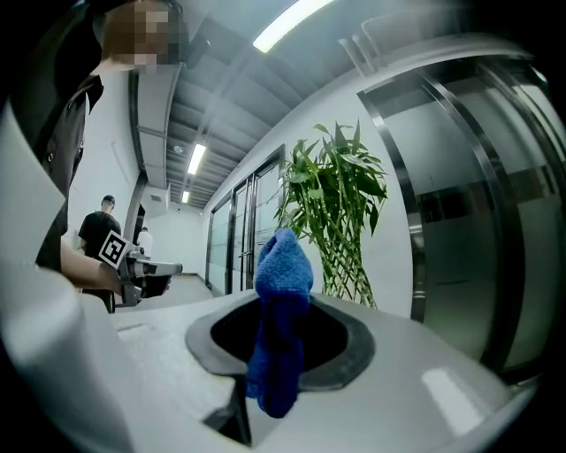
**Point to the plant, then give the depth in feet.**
(340, 204), 1.8 feet

